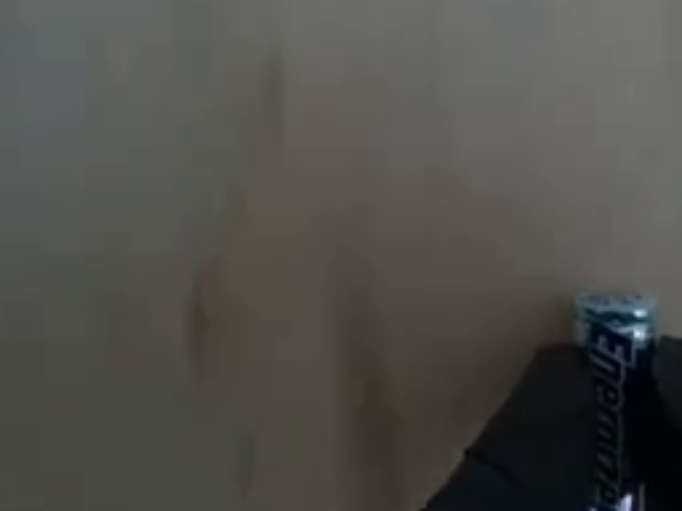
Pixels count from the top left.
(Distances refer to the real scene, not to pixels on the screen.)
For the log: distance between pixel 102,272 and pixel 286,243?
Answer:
Just about 2.1 cm.
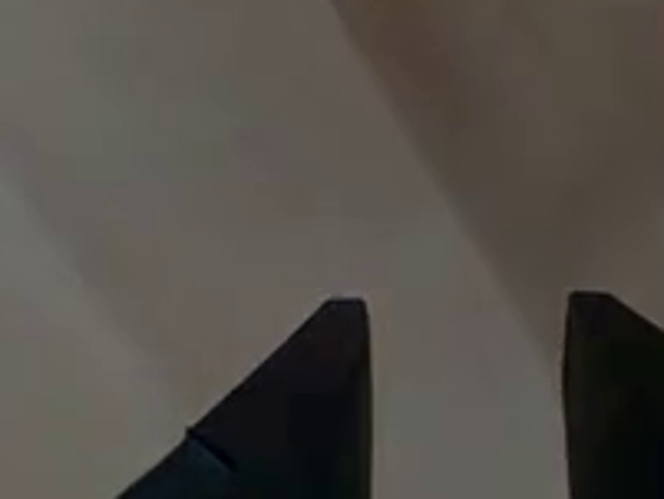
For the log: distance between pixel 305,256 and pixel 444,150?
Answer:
Just about 2.2 cm.
